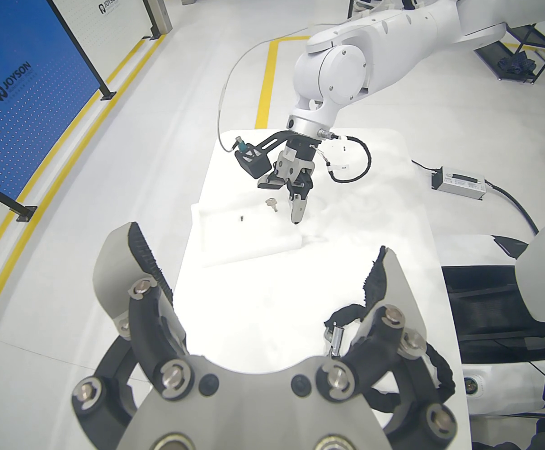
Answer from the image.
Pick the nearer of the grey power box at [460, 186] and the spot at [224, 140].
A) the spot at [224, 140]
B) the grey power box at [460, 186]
A) the spot at [224, 140]
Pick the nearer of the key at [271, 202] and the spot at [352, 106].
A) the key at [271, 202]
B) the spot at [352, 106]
A) the key at [271, 202]
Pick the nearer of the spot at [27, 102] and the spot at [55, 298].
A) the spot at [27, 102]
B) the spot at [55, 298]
B) the spot at [55, 298]
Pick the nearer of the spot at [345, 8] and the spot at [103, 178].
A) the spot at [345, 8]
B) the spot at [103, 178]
B) the spot at [103, 178]
